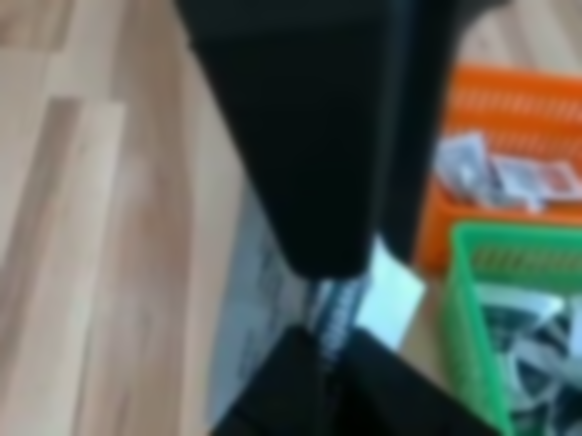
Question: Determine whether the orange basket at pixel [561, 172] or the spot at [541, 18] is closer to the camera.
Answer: The orange basket at pixel [561, 172]

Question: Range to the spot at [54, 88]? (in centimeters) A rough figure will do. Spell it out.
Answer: Thirty-eight centimetres

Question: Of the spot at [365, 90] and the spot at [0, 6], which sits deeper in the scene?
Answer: The spot at [0, 6]

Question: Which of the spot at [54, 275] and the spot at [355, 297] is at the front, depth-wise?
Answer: The spot at [355, 297]

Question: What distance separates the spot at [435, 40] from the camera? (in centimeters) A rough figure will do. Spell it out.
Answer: Thirteen centimetres

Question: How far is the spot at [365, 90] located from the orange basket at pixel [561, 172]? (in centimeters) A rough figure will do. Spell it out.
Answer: Thirty-five centimetres

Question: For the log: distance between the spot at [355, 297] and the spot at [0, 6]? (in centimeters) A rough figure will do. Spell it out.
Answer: Forty centimetres

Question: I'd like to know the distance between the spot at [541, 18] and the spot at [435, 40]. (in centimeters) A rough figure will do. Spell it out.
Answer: Forty-four centimetres

